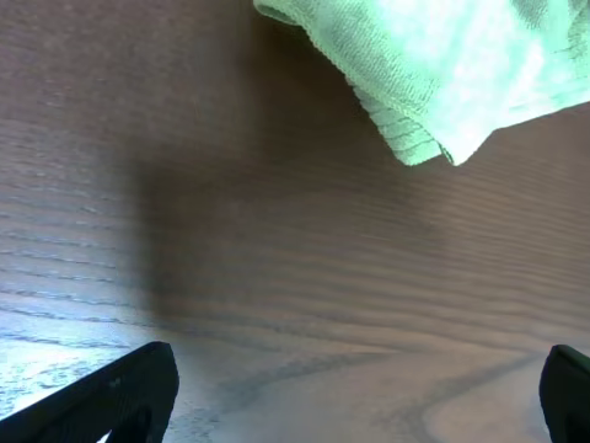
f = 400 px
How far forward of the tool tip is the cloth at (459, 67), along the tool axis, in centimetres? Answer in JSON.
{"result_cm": 14.9}

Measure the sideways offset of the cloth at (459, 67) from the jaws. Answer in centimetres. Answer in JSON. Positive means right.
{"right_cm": 5.4}

